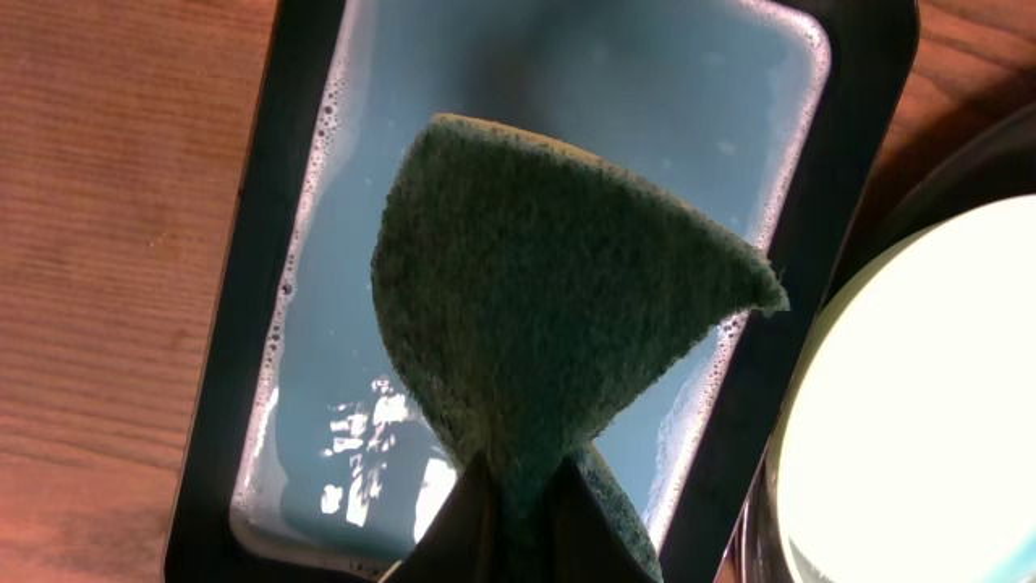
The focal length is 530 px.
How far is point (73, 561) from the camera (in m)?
0.212
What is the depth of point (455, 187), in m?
0.091
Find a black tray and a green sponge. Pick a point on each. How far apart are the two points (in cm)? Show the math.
Black tray: at (868, 25), depth ≈ 19.8 cm
Green sponge: at (556, 276), depth ≈ 8.4 cm
Difference across the image ≈ 16.1 cm
Depth difference = 19.8 − 8.4 = 11.4 cm
Straight-line distance = √(difference across the image² + depth difference²) = √(16.1² + 11.4²) = 19.7 cm
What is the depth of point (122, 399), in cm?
20.2
